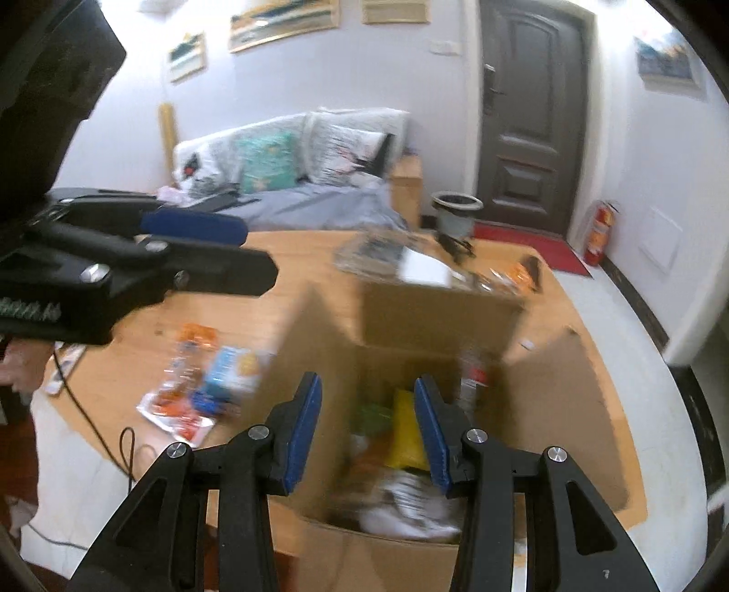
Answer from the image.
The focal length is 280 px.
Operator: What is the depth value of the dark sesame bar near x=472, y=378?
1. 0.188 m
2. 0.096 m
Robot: 1. 0.188 m
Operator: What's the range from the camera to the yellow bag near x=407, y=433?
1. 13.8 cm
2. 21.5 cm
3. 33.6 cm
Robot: 2. 21.5 cm
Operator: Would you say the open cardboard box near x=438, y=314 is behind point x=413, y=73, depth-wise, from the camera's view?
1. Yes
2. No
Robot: 2. No
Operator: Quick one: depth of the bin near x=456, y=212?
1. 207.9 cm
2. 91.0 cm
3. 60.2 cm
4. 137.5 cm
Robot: 4. 137.5 cm
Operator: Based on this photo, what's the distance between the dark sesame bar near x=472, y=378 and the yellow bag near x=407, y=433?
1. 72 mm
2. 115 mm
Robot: 1. 72 mm
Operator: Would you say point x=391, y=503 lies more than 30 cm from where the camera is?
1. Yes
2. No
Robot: 2. No
